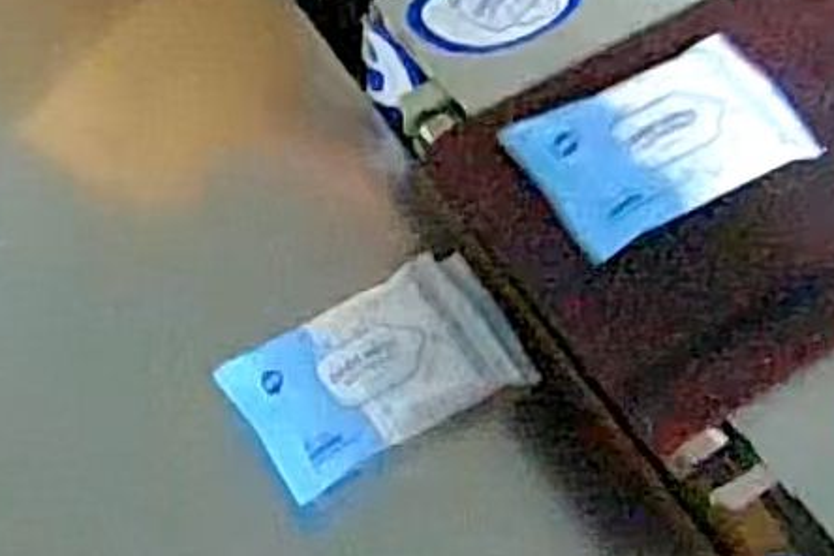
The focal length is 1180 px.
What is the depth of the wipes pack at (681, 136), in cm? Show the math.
Edge pixels: (546, 204), (780, 90)
True size ≈ 12.8 cm
Apparent size = √((780 - 546)² + (204 - 90)²) = 260 px
Distance = focal length · true size / apparent size = 1180 · 12.8 / 260 = 58.1 cm
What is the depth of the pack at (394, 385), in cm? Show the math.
Edge pixels: (256, 443), (496, 308)
True size ≈ 14.0 cm
Apparent size = √((496 - 256)² + (443 - 308)²) = 275 px
Distance = focal length · true size / apparent size = 1180 · 14.0 / 275 = 60.1 cm
